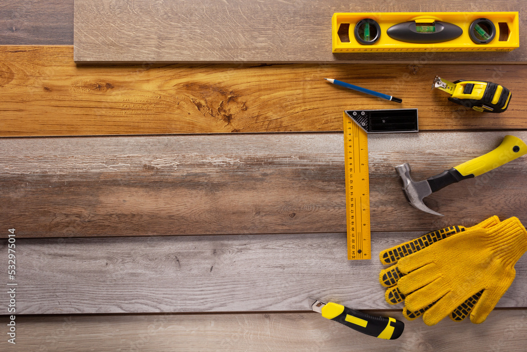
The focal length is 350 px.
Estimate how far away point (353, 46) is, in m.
0.575
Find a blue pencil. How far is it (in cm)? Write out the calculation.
Location: (364, 90)
Endpoints: (324, 78), (402, 101)
Size in pixels = √((402 - 324)² + (101 - 78)²) = 81 px
True size ≈ 13.8 cm
Depth = focal length × true size / size in pixels = 350 × 13.8 / 81 = 59.6 cm
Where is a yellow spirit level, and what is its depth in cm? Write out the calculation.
Location: (425, 31)
Endpoints: (331, 32), (518, 31)
Size in pixels = √((518 - 331)² + (32 - 31)²) = 187 px
True size ≈ 31.0 cm
Depth = focal length × true size / size in pixels = 350 × 31.0 / 187 = 58.0 cm
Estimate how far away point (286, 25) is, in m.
0.585
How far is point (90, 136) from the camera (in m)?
0.594
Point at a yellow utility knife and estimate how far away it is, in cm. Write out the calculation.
Location: (360, 320)
Endpoints: (309, 302), (402, 333)
Size in pixels = √((402 - 309)² + (333 - 302)²) = 98 px
True size ≈ 16.4 cm
Depth = focal length × true size / size in pixels = 350 × 16.4 / 98 = 58.6 cm
